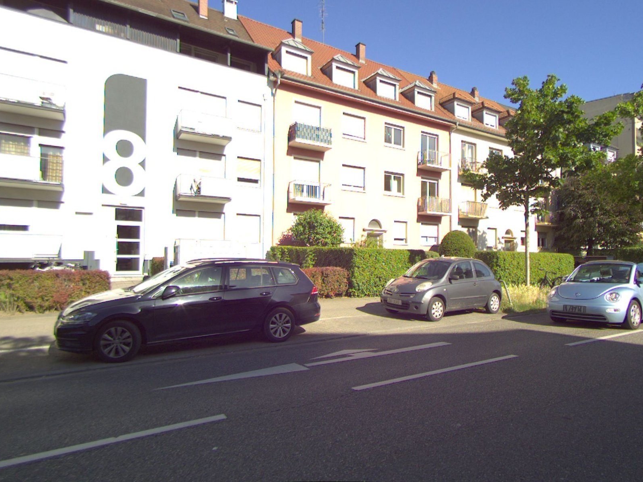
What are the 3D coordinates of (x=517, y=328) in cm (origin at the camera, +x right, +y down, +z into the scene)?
(419, 179, 832)

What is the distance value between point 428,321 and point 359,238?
40.3ft

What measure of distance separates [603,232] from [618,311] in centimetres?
2590

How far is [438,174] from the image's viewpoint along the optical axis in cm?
2719

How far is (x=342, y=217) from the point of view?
23.3 m

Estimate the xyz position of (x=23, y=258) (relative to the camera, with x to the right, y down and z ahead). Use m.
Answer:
(-10.92, 0.60, 14.80)

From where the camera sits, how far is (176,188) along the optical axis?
18144 mm

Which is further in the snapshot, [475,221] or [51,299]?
[475,221]

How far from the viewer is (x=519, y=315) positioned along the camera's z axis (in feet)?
33.9

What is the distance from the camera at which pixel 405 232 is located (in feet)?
83.8

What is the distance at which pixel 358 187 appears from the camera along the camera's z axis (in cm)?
2394

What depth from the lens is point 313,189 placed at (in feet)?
69.5

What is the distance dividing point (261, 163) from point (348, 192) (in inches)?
218

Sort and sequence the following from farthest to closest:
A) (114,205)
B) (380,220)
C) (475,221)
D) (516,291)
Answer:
1. (475,221)
2. (380,220)
3. (114,205)
4. (516,291)

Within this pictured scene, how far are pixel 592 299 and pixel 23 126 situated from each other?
1974 centimetres

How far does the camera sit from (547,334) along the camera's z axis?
25.0 feet

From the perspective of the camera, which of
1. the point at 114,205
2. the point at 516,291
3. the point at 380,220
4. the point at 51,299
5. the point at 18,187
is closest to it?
the point at 51,299

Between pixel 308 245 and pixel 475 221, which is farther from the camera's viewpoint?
pixel 475 221

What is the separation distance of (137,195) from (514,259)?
686 inches

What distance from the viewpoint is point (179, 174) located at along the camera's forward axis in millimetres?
18616

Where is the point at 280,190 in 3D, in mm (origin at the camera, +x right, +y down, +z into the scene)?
(-2143, -2578, 21078)

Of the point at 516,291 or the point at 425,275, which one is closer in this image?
the point at 425,275

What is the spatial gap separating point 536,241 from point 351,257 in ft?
86.7
